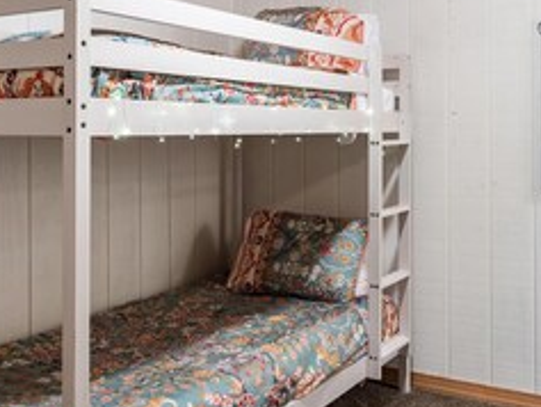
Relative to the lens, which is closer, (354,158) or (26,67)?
(26,67)

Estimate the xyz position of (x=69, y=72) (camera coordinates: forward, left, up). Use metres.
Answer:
(1.71, 0.46, 0.31)

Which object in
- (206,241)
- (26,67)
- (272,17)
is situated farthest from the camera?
(206,241)

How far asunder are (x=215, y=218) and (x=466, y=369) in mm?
1476

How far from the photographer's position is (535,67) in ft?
9.80

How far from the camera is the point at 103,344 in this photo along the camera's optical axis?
8.89 ft

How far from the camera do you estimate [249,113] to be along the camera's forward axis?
7.35 ft

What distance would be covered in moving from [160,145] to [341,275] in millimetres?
1062

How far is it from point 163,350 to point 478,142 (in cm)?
163

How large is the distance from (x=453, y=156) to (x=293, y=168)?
2.86 ft

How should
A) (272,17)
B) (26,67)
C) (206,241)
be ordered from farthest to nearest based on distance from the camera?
(206,241) > (272,17) > (26,67)

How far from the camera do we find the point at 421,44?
328cm

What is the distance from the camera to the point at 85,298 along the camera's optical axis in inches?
71.8

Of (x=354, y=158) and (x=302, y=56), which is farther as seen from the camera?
(x=354, y=158)

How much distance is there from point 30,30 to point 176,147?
92 cm

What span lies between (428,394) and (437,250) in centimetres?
67

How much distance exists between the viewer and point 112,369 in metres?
2.42

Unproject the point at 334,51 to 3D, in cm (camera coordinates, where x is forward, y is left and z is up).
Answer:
(268, -25, 59)

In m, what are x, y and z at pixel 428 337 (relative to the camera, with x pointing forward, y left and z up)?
(3.42, -0.77, -0.64)

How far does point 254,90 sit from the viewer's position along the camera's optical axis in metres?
2.35

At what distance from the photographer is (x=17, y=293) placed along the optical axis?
2897 mm

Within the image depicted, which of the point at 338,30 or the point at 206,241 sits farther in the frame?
the point at 206,241

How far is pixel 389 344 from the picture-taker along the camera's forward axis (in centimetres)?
324
